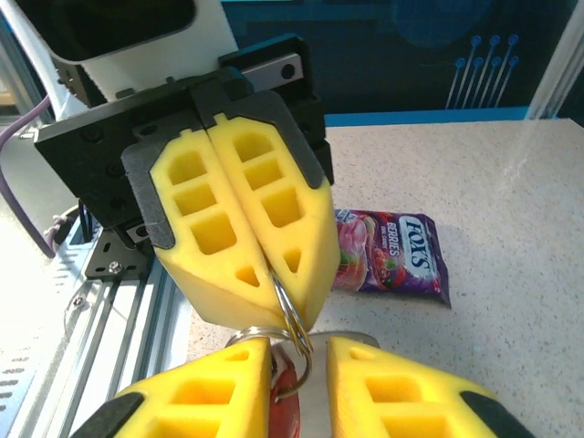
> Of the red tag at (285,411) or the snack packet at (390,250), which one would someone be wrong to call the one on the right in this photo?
the red tag
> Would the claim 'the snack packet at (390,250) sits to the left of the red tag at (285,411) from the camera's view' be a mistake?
yes
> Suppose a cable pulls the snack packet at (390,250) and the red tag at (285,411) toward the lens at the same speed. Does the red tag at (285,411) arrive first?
yes
